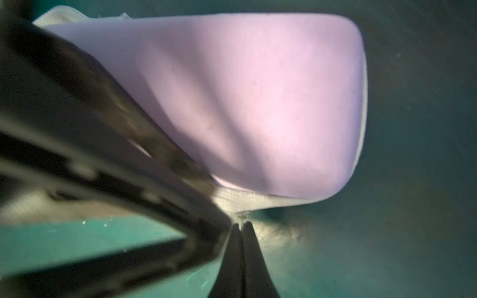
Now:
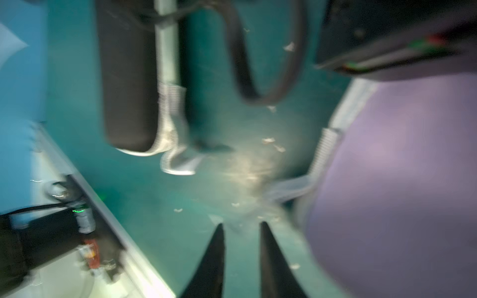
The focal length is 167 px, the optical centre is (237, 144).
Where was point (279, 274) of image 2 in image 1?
on the gripper
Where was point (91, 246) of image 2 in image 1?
out of view
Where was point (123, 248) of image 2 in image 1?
out of view
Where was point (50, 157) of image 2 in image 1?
out of view
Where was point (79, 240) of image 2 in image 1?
out of view
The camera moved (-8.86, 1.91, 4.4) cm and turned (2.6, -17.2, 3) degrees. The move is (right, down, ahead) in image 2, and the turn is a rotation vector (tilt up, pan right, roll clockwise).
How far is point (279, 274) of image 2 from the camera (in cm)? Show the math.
In image 1: it moves with the camera, so can't triangulate
Estimated depth: about 6.5 cm
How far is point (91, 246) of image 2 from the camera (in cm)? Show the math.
In image 1: out of view, so can't triangulate
Estimated depth: about 26.4 cm
